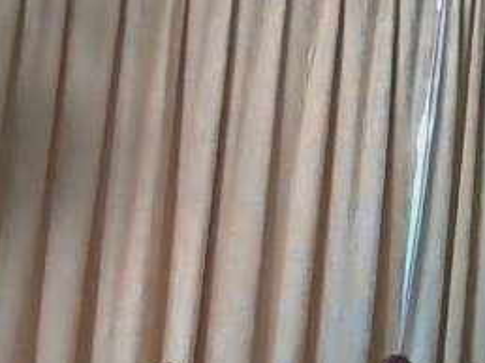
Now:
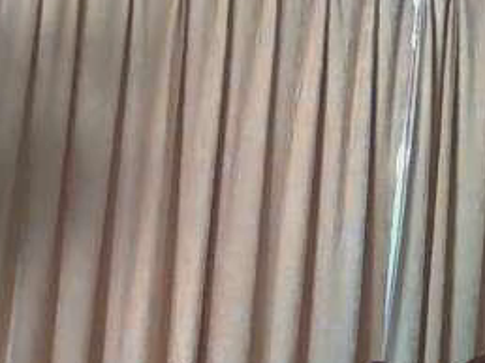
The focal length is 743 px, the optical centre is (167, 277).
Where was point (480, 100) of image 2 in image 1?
out of view
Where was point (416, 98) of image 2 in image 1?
[441, 65]
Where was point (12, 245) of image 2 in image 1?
out of view
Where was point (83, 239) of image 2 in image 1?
[72, 216]
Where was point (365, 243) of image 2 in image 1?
[382, 224]
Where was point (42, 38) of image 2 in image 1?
out of view
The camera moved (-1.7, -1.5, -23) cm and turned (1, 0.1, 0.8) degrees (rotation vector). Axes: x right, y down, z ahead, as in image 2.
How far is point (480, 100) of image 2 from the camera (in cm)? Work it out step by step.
Same point in image 1: out of view, so can't triangulate
Estimated depth ~ 261.5 cm
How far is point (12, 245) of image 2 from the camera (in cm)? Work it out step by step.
Same point in image 1: out of view, so can't triangulate
Estimated depth ~ 262.7 cm
